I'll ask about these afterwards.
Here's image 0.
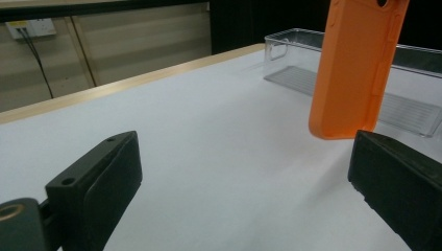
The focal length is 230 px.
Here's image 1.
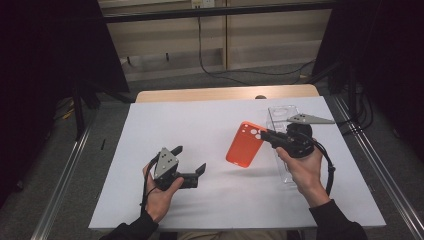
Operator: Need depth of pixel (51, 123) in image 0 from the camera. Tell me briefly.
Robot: About 30.0 cm.
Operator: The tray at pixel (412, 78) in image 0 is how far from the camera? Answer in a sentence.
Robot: It's about 32.2 cm away.
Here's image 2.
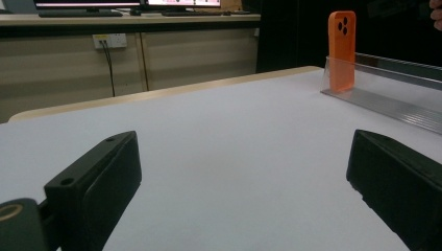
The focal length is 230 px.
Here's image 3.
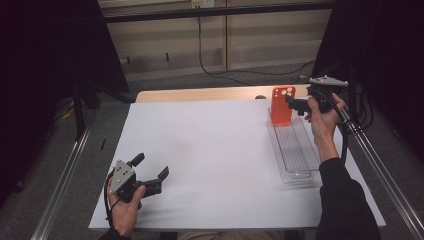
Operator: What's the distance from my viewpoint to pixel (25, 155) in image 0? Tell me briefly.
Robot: Roughly 24.8 cm.
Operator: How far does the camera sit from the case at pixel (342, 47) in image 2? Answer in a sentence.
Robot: The case at pixel (342, 47) in image 2 sits about 44.7 cm away.
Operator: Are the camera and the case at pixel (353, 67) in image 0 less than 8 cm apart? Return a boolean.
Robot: False
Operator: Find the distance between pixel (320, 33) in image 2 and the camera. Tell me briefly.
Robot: 129.5 cm or so.
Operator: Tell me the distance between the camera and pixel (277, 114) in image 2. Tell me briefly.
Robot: Estimated at 37.7 cm.
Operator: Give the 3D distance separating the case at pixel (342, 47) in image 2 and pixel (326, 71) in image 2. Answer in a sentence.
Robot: They're about 5.7 cm apart.
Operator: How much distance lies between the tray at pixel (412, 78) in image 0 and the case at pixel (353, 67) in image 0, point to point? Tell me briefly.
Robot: 20.1 cm or so.
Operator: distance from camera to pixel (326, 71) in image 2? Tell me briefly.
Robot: Around 44.8 cm.
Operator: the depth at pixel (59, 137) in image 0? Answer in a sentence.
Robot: The depth is 27.5 cm.
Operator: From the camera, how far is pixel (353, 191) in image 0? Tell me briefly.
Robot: 20.4 cm.
